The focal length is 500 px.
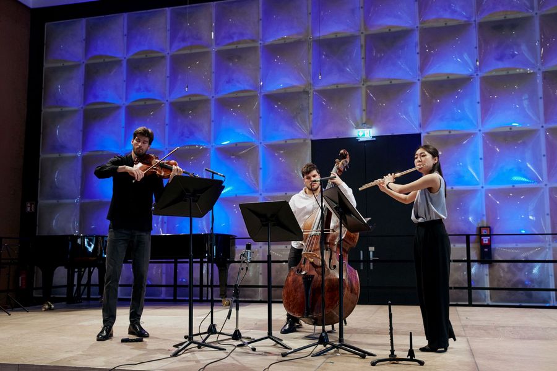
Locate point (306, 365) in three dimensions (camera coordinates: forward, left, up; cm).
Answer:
(327, -18, -117)

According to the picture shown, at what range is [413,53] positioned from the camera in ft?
25.6

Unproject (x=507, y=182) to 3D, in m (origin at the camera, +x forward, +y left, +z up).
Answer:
(7.29, -3.32, 0.04)

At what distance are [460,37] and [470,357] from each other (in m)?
5.56

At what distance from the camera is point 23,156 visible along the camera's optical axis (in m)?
9.03

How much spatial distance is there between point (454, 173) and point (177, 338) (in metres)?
4.92

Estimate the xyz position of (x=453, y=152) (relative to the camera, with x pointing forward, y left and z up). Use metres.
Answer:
(7.53, -2.62, 0.50)

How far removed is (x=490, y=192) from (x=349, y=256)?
2262mm

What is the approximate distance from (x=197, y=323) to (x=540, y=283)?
190 inches

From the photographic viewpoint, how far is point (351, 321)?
546cm

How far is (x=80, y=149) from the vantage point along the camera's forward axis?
8977mm

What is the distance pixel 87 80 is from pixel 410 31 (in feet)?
18.6

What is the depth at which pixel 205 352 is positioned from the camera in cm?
372

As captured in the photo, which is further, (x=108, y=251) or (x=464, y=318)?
(x=464, y=318)

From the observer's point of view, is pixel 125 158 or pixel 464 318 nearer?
pixel 125 158

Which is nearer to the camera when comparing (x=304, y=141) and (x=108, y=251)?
(x=108, y=251)

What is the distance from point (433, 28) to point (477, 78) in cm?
103

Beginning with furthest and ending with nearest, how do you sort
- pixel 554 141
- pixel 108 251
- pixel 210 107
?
1. pixel 210 107
2. pixel 554 141
3. pixel 108 251

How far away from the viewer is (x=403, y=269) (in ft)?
24.5

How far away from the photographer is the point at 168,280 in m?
8.27

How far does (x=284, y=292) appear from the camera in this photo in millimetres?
4215

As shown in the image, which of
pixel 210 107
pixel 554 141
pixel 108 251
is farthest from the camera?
pixel 210 107

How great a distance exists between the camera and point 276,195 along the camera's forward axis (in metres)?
8.09
